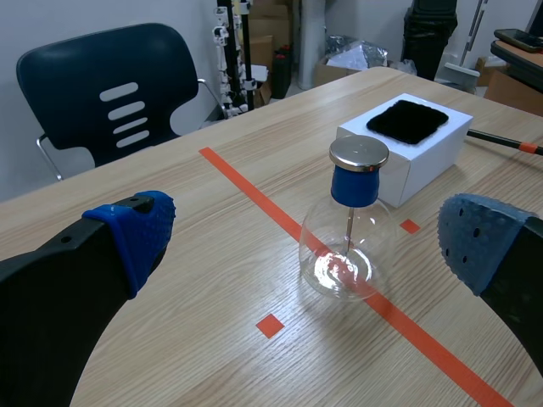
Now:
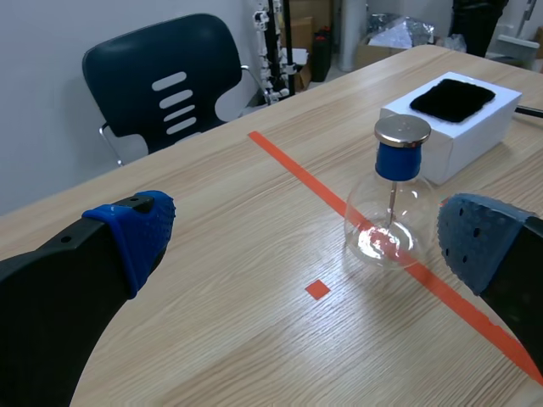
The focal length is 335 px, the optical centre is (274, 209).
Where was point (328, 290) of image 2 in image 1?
[282, 326]
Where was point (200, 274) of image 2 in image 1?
[137, 310]
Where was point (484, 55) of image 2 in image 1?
[433, 80]
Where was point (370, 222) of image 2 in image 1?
[327, 248]
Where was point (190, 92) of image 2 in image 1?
[142, 104]
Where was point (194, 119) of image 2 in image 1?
[147, 132]
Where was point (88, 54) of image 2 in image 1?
[23, 59]
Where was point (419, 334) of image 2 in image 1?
[380, 374]
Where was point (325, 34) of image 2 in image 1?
[285, 52]
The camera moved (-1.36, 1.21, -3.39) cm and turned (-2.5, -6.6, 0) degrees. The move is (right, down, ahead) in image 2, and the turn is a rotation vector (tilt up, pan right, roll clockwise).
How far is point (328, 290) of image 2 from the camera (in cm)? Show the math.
Match in image 1: (282, 326)
Lens distortion: small
Without the rotation = (282, 326) rotated by (2.5, 6.6, 0) degrees = (321, 311)
Parallax in y = 311 - 290 = 21 px
Pixels from centre = 311 - 209 = 102 px
Depth = (focal length · move down - pixels from centre · move ahead) / parallax = (335 · 1.21 - 102 · (-3.39)) / 21 = (405.35 - (-345.78)) / 21 = 751.13 / 21 = 35.8 cm
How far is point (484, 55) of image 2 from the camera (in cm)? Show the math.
Match in image 1: (433, 80)
Lens distortion: small
Without the rotation = (433, 80) rotated by (2.5, 6.6, 0) degrees = (487, 54)
Parallax in x = 487 - 484 = 3 px, too small to triangulate
Depth ≈ 221.8 cm
